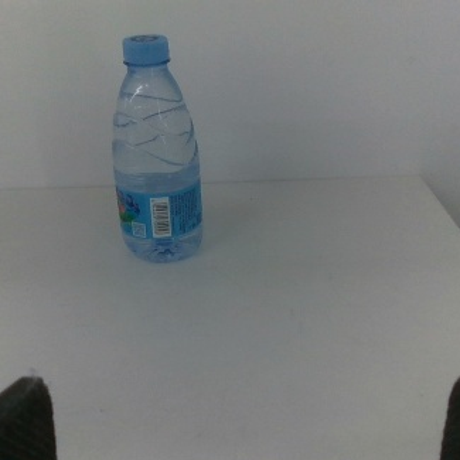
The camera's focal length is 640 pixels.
Prompt: Next: overall length of the bottle seen at <153, 146>. Use a full sentence.
Response: Based on the photo, the length of the bottle seen at <153, 146> is estimated at 16.6 centimeters.

